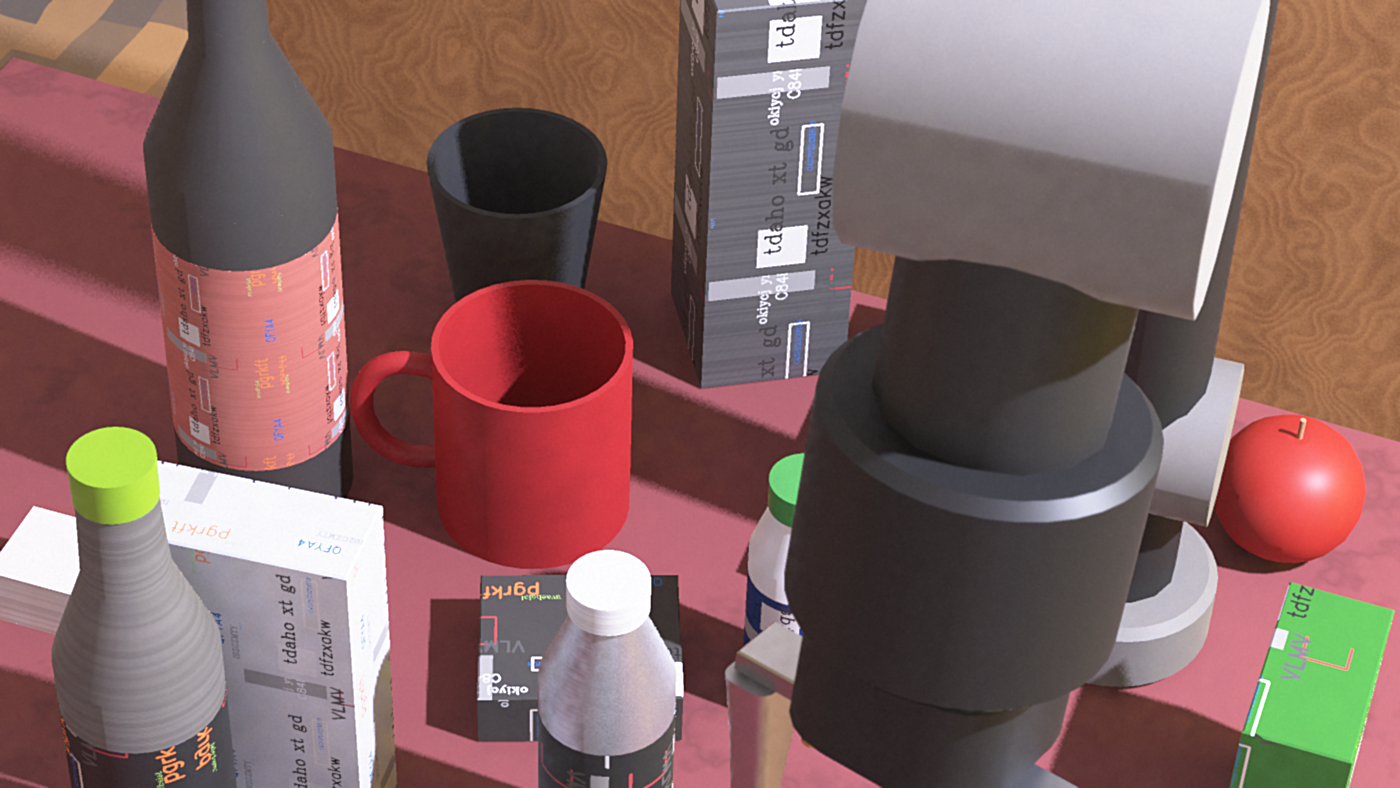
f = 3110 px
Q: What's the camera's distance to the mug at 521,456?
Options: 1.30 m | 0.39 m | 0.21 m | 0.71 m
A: 1.30 m
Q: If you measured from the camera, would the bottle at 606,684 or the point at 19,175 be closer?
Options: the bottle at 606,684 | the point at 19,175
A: the bottle at 606,684
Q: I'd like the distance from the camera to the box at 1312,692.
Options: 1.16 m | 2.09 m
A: 1.16 m
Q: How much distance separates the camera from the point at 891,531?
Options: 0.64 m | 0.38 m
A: 0.64 m
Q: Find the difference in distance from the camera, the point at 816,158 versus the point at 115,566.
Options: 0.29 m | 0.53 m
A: 0.29 m
